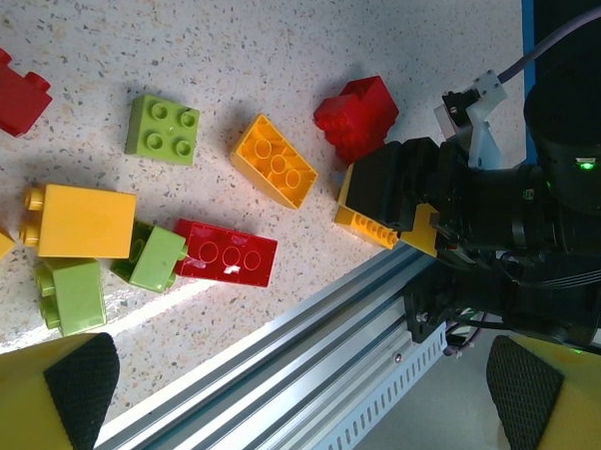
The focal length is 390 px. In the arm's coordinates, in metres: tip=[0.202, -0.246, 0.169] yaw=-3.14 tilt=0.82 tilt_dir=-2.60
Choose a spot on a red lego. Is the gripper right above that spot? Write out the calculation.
Red lego: pixel (11, 100)
Where the gripper would land: (105, 256)
Offset right in the picture ≈ -0.042 m
Offset up in the picture ≈ 0.073 m
Picture right, in the arm's axes = (cos(yaw), sin(yaw)) = (cos(-3.14), sin(-3.14)) = (-1.000, -0.002)
Picture up, in the arm's axes = (-sin(yaw), cos(yaw)) = (0.002, -1.000)
Move = offset right · picture right + offset up · picture up = -0.042 · (-1.000, -0.002) + 0.073 · (0.002, -1.000) = (0.042, -0.073) m
Target = tip + move = (0.202, -0.246) + (0.042, -0.073) = (0.244, -0.319) m
Distance to move = √(0.042² + (-0.073)²) = 0.084 m
Lined up (within 0.02 m)? 0.084 ≥ 0.02, so no
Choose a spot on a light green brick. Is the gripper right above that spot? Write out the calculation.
Light green brick: pixel (69, 282)
Where the gripper would land: (105, 256)
Offset right in the picture ≈ -0.024 m
Offset up in the picture ≈ -0.005 m
Picture right, in the arm's axes = (cos(yaw), sin(yaw)) = (cos(-3.14), sin(-3.14)) = (-1.000, -0.002)
Picture up, in the arm's axes = (-sin(yaw), cos(yaw)) = (0.002, -1.000)
Move = offset right · picture right + offset up · picture up = -0.024 · (-1.000, -0.002) + (-0.005) · (0.002, -1.000) = (0.024, 0.005) m
Target = tip + move = (0.202, -0.246) + (0.024, 0.005) = (0.226, -0.241) m
Distance to move = √(0.024² + 0.005²) = 0.025 m
Lined up (within 0.02 m)? 0.025 ≥ 0.02, so no
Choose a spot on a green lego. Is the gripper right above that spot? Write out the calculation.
Green lego: pixel (162, 130)
Where the gripper would land: (105, 256)
Offset right in the picture ≈ 0.025 m
Offset up in the picture ≈ 0.067 m
Picture right, in the arm's axes = (cos(yaw), sin(yaw)) = (cos(-3.14), sin(-3.14)) = (-1.000, -0.002)
Picture up, in the arm's axes = (-sin(yaw), cos(yaw)) = (0.002, -1.000)
Move = offset right · picture right + offset up · picture up = 0.025 · (-1.000, -0.002) + 0.067 · (0.002, -1.000) = (-0.025, -0.067) m
Target = tip + move = (0.202, -0.246) + (-0.025, -0.067) = (0.177, -0.313) m
Distance to move = √((-0.025)² + (-0.067)²) = 0.072 m
Lined up (within 0.02 m)? 0.072 ≥ 0.02, so no
